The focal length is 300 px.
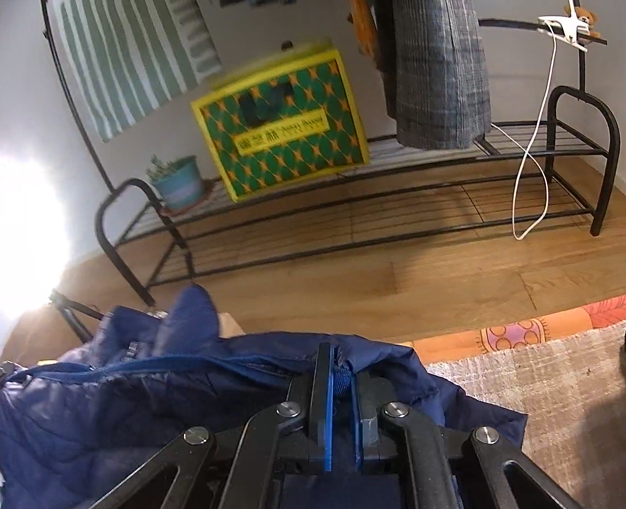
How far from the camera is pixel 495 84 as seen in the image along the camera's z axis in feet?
2.509

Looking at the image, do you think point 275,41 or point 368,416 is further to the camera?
point 275,41

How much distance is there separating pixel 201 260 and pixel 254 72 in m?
0.666

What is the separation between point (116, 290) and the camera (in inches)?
44.53

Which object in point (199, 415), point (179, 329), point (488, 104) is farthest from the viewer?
point (488, 104)

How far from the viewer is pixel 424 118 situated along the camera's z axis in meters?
0.410

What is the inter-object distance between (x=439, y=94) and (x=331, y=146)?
0.275m

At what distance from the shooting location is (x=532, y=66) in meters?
0.669

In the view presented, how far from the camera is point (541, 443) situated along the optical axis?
0.113 meters

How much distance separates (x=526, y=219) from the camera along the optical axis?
2.230 feet

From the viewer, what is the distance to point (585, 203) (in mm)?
589

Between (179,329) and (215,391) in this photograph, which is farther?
(179,329)

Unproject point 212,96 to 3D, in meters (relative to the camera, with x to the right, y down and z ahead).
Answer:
(-0.219, -0.338, 0.548)

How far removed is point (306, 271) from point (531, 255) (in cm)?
61.0

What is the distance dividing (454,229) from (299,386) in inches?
30.14

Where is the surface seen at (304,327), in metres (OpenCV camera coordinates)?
(-0.021, 0.167, 0.676)

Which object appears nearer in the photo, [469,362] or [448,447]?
[448,447]

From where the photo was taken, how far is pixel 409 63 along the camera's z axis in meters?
0.372

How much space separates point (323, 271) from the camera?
792 millimetres

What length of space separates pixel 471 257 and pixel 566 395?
1.969 feet

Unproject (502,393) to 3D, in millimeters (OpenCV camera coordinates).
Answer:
(124, 90, 151)

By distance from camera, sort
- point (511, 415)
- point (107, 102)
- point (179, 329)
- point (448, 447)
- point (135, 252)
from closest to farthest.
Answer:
point (448, 447) < point (511, 415) < point (179, 329) < point (107, 102) < point (135, 252)

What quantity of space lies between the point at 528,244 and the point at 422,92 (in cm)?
53.0
